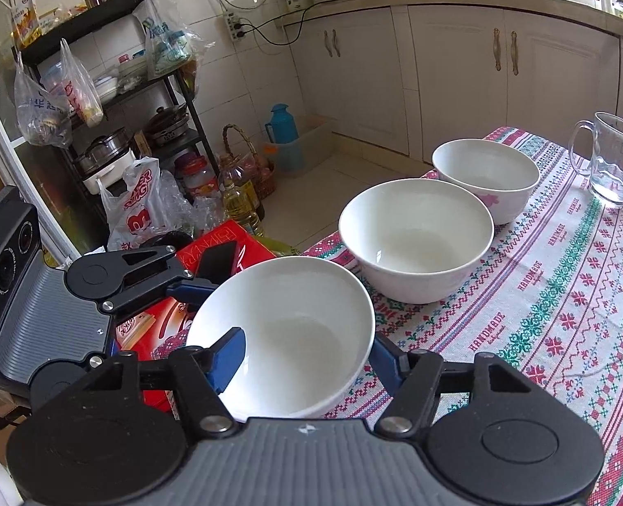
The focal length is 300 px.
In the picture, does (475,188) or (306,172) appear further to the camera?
(306,172)

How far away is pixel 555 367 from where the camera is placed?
0.146 metres

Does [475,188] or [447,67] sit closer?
[475,188]

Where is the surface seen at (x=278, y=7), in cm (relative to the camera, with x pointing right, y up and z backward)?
(-17.3, 136.1, -127.6)

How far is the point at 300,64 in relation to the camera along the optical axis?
150.0 cm

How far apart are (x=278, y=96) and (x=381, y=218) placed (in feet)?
5.226

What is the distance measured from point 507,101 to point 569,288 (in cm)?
86.6

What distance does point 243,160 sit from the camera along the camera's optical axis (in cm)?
127.5

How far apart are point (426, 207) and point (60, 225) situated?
1.191m

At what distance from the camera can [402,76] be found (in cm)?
103.9

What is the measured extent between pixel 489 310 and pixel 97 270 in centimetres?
27.5

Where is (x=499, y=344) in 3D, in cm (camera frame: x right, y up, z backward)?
(12.9, -6.1, -17.4)

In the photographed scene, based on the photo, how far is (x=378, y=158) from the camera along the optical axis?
4.781ft

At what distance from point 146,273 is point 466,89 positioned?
1091mm

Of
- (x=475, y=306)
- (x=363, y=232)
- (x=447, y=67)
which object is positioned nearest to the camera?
(x=475, y=306)

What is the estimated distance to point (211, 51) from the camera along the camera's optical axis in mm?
1257

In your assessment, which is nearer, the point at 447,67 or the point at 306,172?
the point at 447,67

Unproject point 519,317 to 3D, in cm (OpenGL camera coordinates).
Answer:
(15.3, -4.5, -18.4)

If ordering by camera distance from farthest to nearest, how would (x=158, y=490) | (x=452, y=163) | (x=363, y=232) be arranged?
(x=452, y=163) → (x=363, y=232) → (x=158, y=490)

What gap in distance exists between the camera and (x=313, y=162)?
5.216 ft

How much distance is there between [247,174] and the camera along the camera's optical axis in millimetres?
1266

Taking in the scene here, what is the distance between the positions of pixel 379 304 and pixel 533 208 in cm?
20.6

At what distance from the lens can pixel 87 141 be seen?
3.660ft
